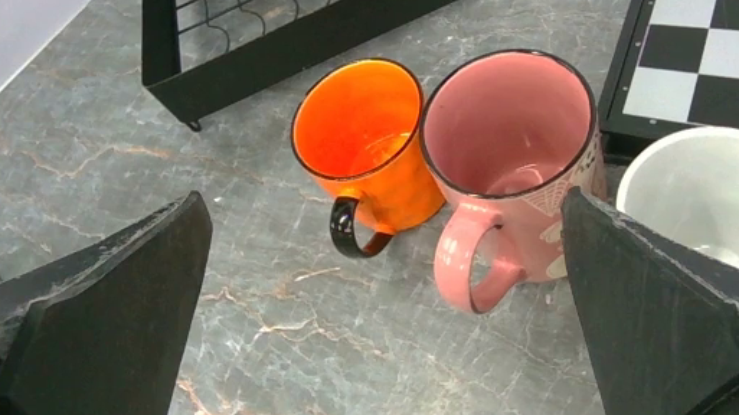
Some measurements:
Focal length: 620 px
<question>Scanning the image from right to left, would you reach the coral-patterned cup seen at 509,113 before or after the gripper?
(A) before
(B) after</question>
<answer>(A)</answer>
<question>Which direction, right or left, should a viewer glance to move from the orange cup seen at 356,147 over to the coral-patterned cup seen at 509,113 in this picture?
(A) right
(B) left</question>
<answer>(A)</answer>
